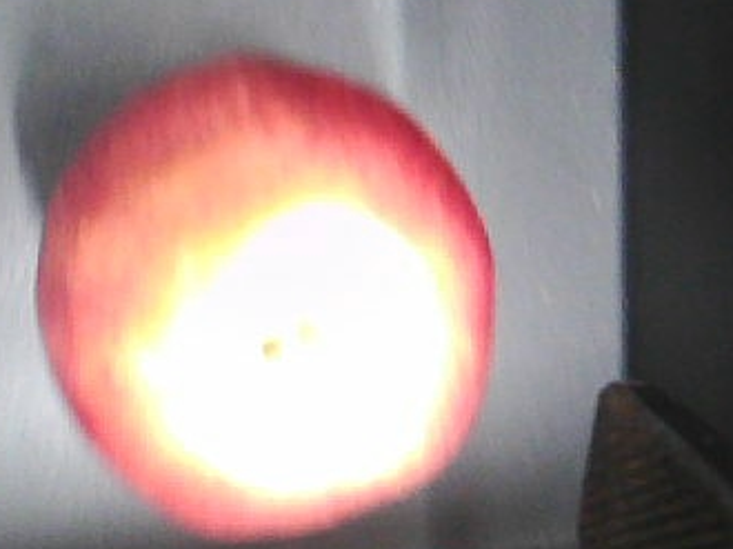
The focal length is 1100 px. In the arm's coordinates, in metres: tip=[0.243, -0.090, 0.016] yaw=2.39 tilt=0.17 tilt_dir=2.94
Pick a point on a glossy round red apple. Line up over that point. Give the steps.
Glossy round red apple: at (267, 298)
Where the gripper would land: (220, 313)
Offset right in the image ≈ 0.006 m
Offset up in the image ≈ 0.002 m
Image right, in the arm's axes = (cos(yaw), sin(yaw)) = (cos(2.39), sin(2.39)) = (-0.731, 0.683)
Image up, in the arm's axes = (-sin(yaw), cos(yaw)) = (-0.683, -0.731)
Move = offset right × image right + offset up × image up = 0.006 × (-0.731, 0.683) + 0.002 × (-0.683, -0.731) = (-0.006, 0.003) m
New position = tip + move = (0.243, -0.090) + (-0.006, 0.003) = (0.237, -0.087) m
Length of the move = √((-0.006)² + 0.003²) = 0.007 m
Lined up before the move (within 0.02 m)? 0.007 < 0.02, so yes
